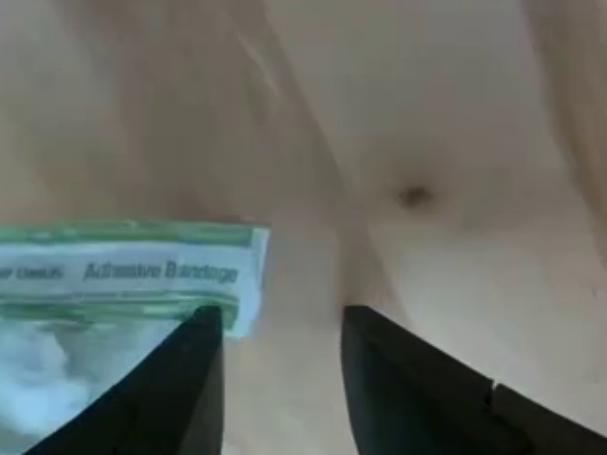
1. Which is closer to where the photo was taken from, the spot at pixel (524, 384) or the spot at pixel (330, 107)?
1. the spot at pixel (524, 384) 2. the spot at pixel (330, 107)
2
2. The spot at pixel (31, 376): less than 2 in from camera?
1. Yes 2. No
2
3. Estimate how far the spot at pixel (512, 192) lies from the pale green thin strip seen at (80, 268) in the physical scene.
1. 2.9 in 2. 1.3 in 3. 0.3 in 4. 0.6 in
1
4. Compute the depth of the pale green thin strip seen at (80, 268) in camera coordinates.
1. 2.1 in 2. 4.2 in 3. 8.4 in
2
